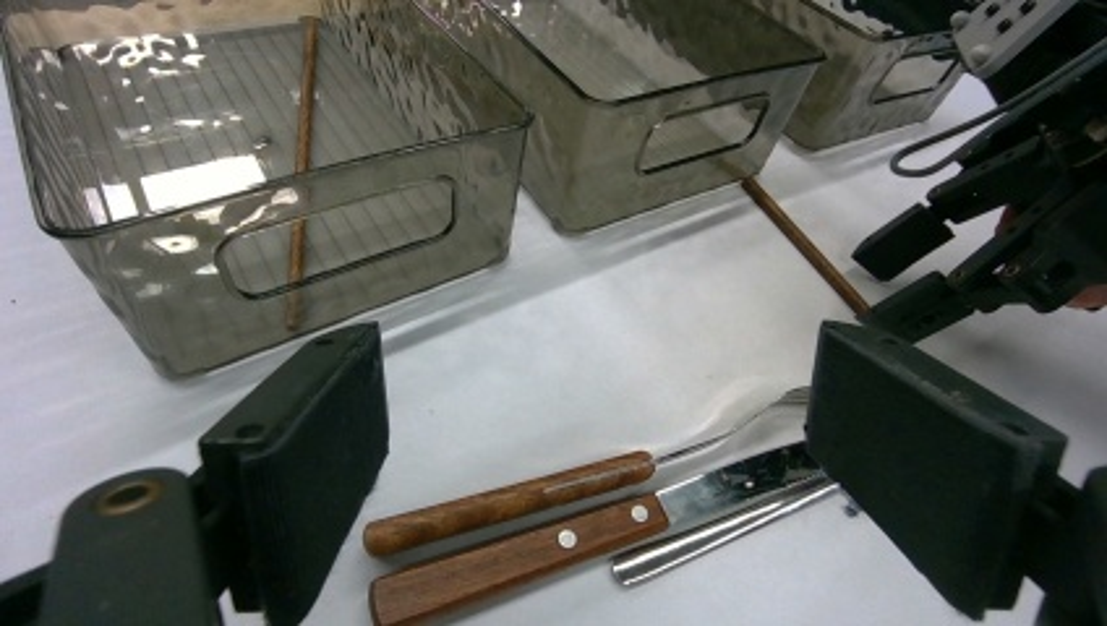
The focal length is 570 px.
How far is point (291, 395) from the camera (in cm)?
7.3
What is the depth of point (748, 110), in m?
0.309
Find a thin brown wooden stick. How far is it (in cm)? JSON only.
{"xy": [293, 306], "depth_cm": 21.1}
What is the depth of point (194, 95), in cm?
31.2
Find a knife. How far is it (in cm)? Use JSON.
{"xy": [416, 593], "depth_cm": 16.7}
